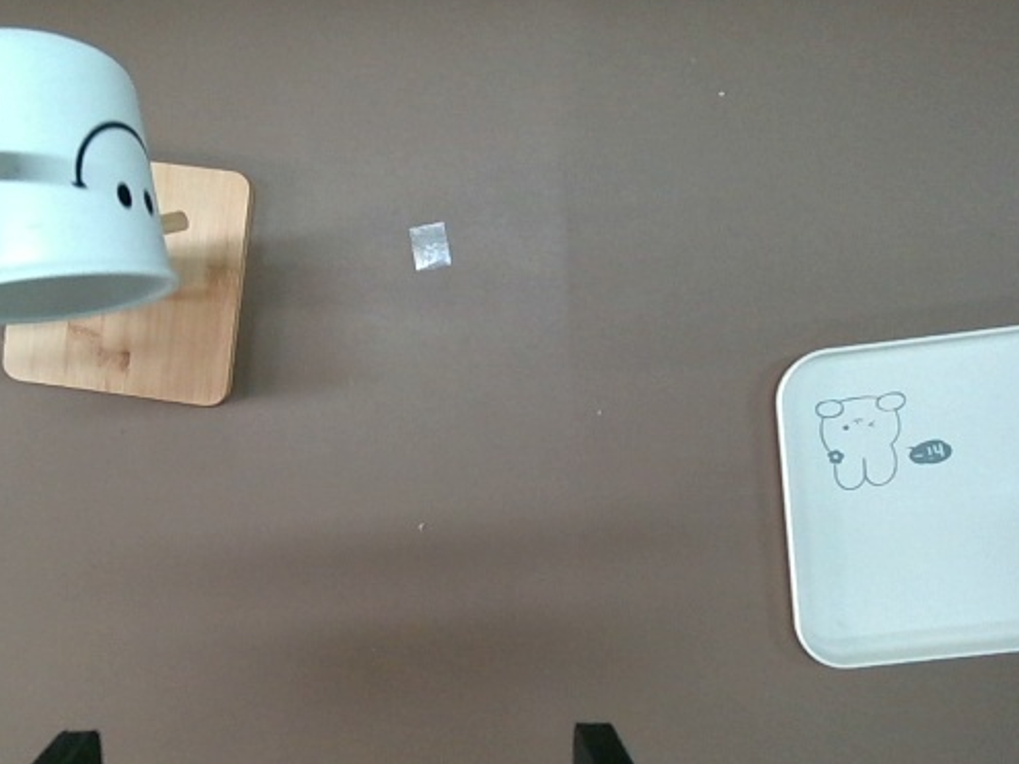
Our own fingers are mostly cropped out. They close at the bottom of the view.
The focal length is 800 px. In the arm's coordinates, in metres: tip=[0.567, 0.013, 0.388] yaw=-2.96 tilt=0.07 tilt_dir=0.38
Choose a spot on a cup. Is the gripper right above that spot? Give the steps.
Cup: pixel (27, 176)
Where the gripper would land: (416, 476)
Error right in the picture ≈ -0.112 m
Error up in the picture ≈ 0.141 m
Picture right, in the arm's axes = (cos(yaw), sin(yaw)) = (cos(-2.96), sin(-2.96)) = (-0.984, -0.181)
Picture up, in the arm's axes = (-sin(yaw), cos(yaw)) = (0.181, -0.984)
Move = error right · picture right + error up · picture up = -0.112 · (-0.984, -0.181) + 0.141 · (0.181, -0.984) = (0.136, -0.118) m
Target = tip + move = (0.567, 0.013) + (0.136, -0.118) = (0.703, -0.105) m
Length of the move = √(0.136² + (-0.118)²) = 0.180 m
Lined up (within 0.02 m)? 0.180 ≥ 0.02, so no
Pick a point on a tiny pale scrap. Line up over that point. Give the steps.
Tiny pale scrap: pixel (429, 248)
Where the gripper would land: (416, 476)
Error right in the picture ≈ 0.011 m
Error up in the picture ≈ 0.155 m
Picture right, in the arm's axes = (cos(yaw), sin(yaw)) = (cos(-2.96), sin(-2.96)) = (-0.984, -0.181)
Picture up, in the arm's axes = (-sin(yaw), cos(yaw)) = (0.181, -0.984)
Move = error right · picture right + error up · picture up = 0.011 · (-0.984, -0.181) + 0.155 · (0.181, -0.984) = (0.017, -0.155) m
Target = tip + move = (0.567, 0.013) + (0.017, -0.155) = (0.584, -0.142) m
Length of the move = √(0.017² + (-0.155)²) = 0.156 m
Already lined up (within 0.02 m)? 0.156 ≥ 0.02, so no
